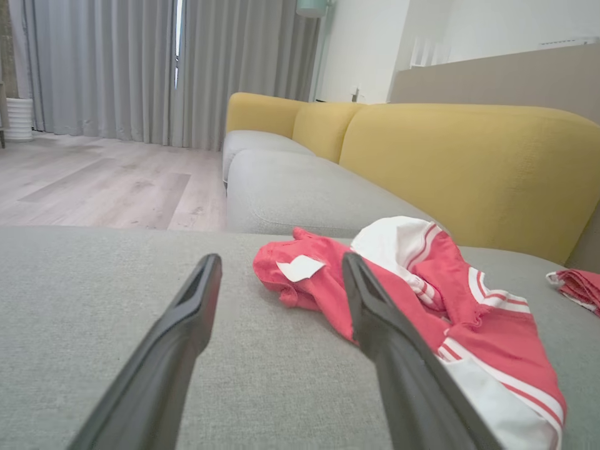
Query: does pixel x=177, y=184 sit closer to the lens than pixel x=447, y=90 does
Result: no
Query: I need to know: is pixel x=349, y=182 nearer the camera than pixel x=84, y=337 is?
Result: no
Query: What's the distance to pixel x=344, y=198 from the camera position?
Result: roughly 83.0cm
Query: how far pixel x=84, y=337 from pixel x=344, y=198
Result: roughly 69.4cm
Query: Quick one: pixel x=515, y=292 nearer the lens than pixel x=144, y=57?
Result: yes
Query: dist pixel x=144, y=57 to pixel x=177, y=184?
Result: roughly 200.5cm
Query: I need the actual distance from pixel x=447, y=90 to pixel x=515, y=292, not the on-screen one.
Result: roughly 127.8cm
